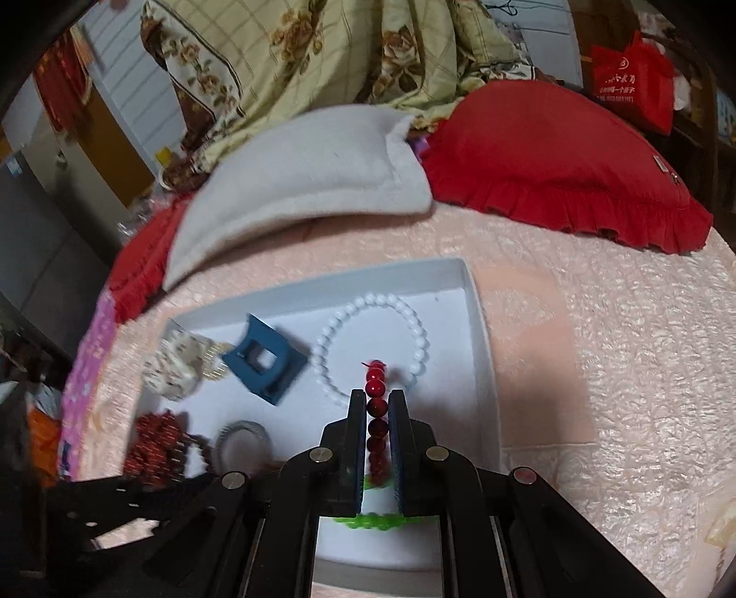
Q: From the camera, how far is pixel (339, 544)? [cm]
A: Roughly 13.6 centimetres from the viewpoint.
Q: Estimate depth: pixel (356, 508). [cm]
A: Its depth is about 6.5 centimetres.
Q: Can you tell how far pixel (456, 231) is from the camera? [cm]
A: 24.0 centimetres from the camera.
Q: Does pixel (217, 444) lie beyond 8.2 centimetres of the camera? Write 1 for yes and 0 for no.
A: 1
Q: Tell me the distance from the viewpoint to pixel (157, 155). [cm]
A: About 75.5 centimetres from the camera.
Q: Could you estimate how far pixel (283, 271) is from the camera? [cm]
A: Approximately 30.2 centimetres.
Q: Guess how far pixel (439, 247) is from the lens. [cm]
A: I'd say 23.9 centimetres.
